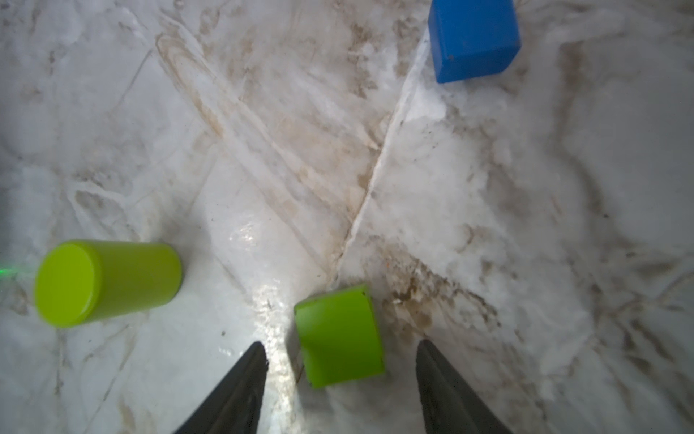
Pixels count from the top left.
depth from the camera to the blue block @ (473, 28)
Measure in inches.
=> 3.9 inches
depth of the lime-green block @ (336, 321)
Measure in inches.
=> 3.7 inches
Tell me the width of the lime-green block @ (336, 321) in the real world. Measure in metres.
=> 0.030 metres
